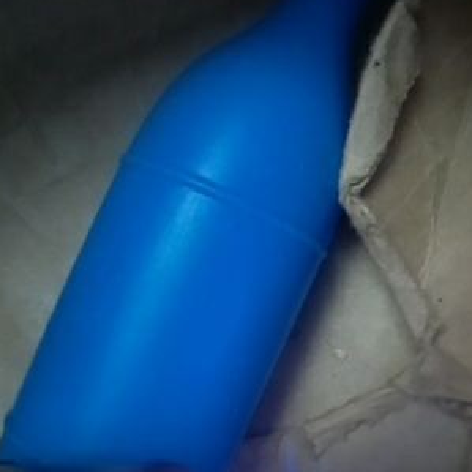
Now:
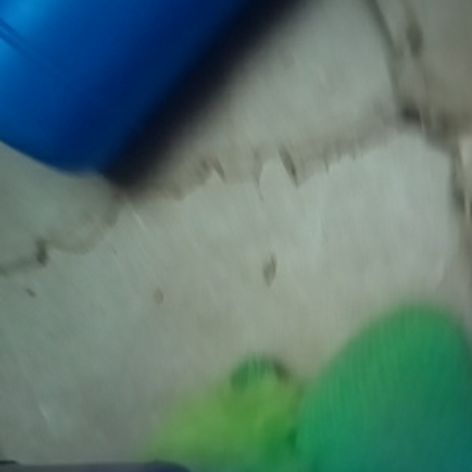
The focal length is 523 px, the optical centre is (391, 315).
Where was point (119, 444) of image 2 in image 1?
out of view
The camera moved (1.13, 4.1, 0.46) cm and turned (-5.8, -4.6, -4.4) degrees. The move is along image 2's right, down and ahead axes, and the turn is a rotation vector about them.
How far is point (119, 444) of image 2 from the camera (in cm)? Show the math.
Same point in image 1: out of view, so can't triangulate
Depth by eye ≈ 9.6 cm
